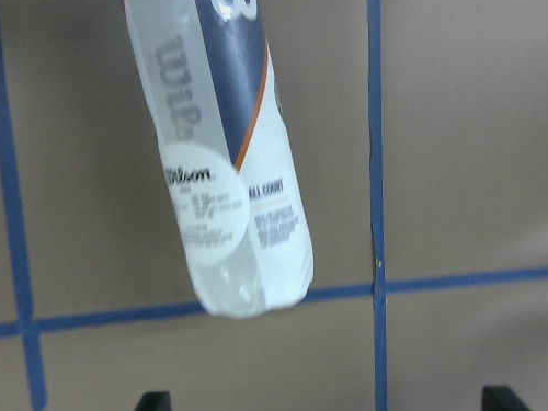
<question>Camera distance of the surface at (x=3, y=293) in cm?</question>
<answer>31.3 centimetres</answer>
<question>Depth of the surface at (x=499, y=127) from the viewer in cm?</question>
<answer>38.2 centimetres</answer>
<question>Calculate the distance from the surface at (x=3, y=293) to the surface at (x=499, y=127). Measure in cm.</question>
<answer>36.0 centimetres</answer>
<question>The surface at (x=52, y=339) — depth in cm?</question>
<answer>32.3 centimetres</answer>
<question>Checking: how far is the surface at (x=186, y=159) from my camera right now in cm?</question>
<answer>26.8 centimetres</answer>
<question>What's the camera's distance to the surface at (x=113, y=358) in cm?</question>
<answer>33.3 centimetres</answer>
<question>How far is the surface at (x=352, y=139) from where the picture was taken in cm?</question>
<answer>35.6 centimetres</answer>
